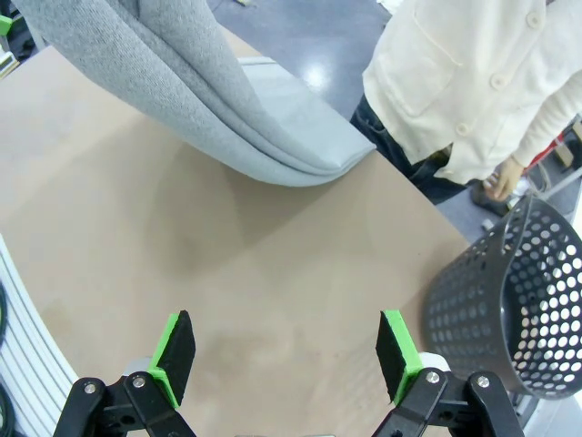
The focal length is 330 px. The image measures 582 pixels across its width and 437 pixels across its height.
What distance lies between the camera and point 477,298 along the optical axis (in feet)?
1.006

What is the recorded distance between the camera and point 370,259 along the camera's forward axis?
0.479 meters

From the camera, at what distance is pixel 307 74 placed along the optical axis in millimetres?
1755

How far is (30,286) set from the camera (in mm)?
377

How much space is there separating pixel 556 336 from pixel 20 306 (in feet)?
2.718

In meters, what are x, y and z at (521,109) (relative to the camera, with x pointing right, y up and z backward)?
(0.365, 0.188, -0.407)

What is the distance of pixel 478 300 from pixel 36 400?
73.0 cm

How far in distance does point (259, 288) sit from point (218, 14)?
2.116 metres

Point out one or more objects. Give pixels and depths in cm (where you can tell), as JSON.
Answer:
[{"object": "pants", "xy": [191, 82]}, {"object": "basket", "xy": [523, 300], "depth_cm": 44.1}, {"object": "cream cardigan", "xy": [473, 82], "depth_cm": 40.5}]

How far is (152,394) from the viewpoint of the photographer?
83 millimetres

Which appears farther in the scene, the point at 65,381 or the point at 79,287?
the point at 65,381

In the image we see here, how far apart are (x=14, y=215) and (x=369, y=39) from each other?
7.448 feet

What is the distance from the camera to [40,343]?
0.449 meters

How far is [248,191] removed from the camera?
486mm

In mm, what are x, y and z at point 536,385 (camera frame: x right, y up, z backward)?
(366, -232, -350)

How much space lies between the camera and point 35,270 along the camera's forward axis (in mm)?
387

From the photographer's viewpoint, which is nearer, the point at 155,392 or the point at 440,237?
the point at 155,392

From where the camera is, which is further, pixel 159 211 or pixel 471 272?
pixel 159 211
